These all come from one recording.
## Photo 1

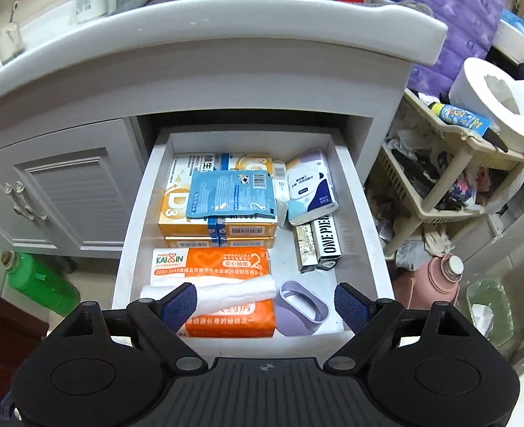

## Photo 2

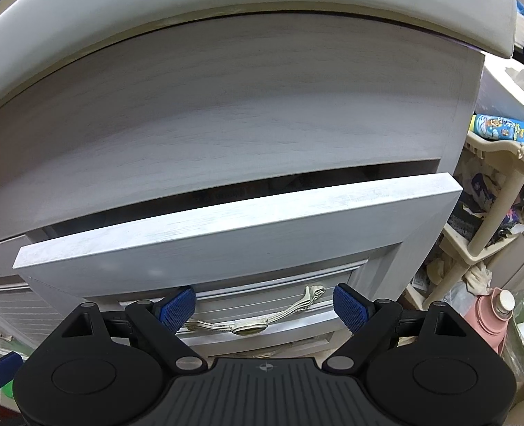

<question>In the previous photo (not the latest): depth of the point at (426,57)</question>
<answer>0.154 m</answer>
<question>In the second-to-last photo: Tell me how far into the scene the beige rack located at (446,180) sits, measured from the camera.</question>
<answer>0.345 m</answer>
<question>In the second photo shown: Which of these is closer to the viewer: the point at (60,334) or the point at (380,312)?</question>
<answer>the point at (60,334)</answer>
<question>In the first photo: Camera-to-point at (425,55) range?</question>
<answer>0.153 m</answer>
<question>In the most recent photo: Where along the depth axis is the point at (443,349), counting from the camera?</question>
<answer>0.050 m</answer>
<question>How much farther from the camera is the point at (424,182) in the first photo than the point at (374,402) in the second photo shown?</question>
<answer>0.386 m</answer>
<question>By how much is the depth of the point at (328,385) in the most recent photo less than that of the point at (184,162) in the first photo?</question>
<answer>0.294 m</answer>
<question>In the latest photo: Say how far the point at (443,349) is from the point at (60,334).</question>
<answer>0.116 m</answer>
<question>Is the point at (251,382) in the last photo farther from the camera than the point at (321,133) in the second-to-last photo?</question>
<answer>no</answer>
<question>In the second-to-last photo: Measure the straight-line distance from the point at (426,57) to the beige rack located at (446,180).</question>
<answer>0.265 m</answer>
